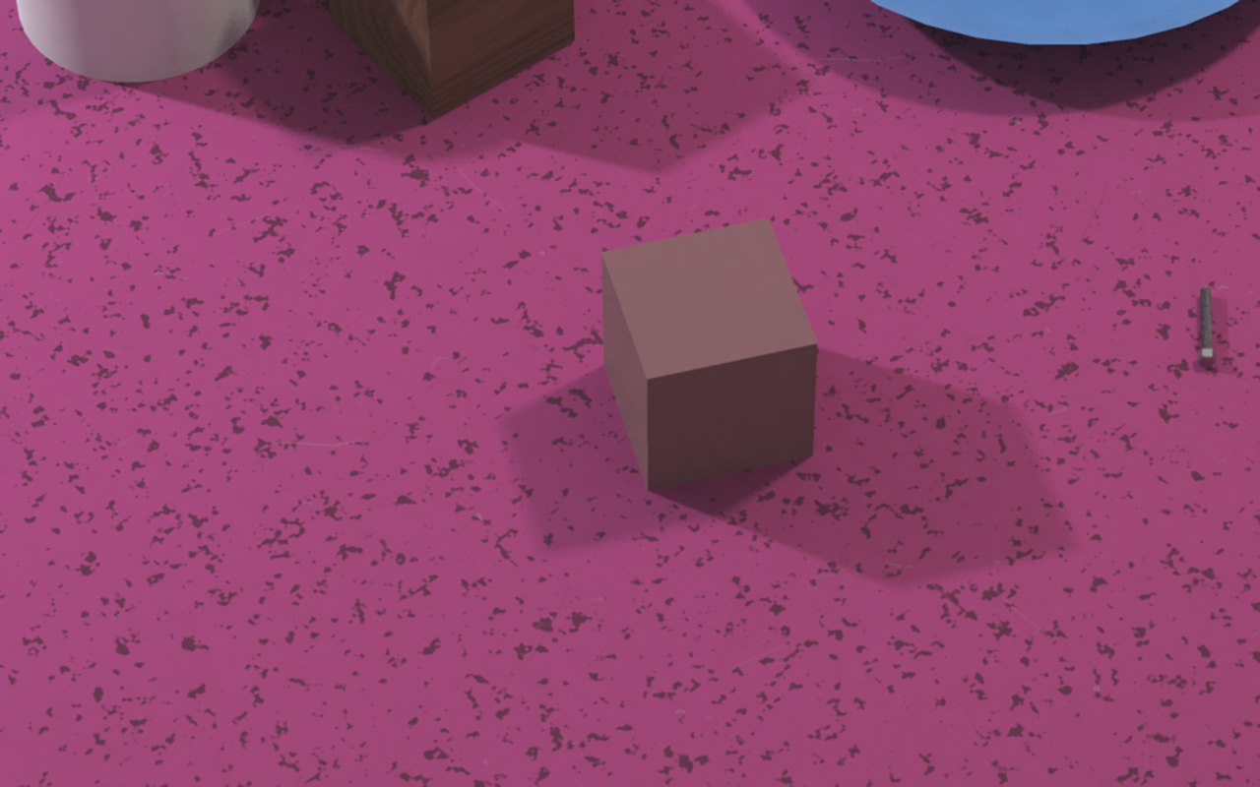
Measure how far the bolt at <1206, 350> and the cube at <709, 353> are from each other. 15.0 cm.
In this picture, how far from the camera is the bolt at <1206, 350>? 118.2 cm.
How far does the camera sit from the point at <633, 325>? 113.3 cm.
Compute the depth of the cube at <709, 353> in camera coordinates. 112.7 cm.
Could you estimate how far the point at <649, 309> is from the camera? 113.7 cm.
How much is the distance from the point at <763, 301> to the point at <649, 309>? 3.1 cm.
